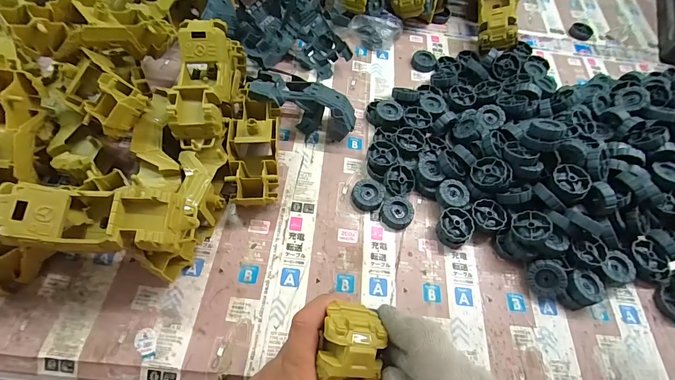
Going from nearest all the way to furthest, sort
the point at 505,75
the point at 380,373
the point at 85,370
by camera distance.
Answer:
1. the point at 380,373
2. the point at 85,370
3. the point at 505,75

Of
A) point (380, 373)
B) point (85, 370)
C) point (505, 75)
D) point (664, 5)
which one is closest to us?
point (380, 373)

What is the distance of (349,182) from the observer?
1.433 ft

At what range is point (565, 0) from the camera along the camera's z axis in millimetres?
712

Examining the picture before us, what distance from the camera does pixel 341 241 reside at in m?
0.396

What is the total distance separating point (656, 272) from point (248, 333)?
0.458 m

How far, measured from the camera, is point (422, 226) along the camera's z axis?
41.8cm

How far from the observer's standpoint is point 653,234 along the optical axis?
1.343 feet

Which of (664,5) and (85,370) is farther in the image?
(664,5)

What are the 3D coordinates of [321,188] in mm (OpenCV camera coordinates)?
(-20, -2, 429)

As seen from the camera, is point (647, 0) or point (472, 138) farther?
point (647, 0)

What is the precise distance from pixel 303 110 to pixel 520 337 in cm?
38.1

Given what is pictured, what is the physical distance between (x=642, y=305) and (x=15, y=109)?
71.3 centimetres

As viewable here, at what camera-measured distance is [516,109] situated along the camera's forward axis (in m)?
0.468

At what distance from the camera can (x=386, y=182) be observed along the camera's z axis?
425 mm

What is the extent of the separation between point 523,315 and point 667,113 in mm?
337

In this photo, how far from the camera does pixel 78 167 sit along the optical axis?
366 millimetres

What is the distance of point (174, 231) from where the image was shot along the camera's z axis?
310 millimetres

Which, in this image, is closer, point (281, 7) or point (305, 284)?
point (305, 284)

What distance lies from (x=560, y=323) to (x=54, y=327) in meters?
0.518

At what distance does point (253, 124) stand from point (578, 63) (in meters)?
0.583

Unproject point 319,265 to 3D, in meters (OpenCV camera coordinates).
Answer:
(-0.019, 0.083, 0.379)

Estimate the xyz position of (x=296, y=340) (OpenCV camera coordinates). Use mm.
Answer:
(-30, 111, 253)
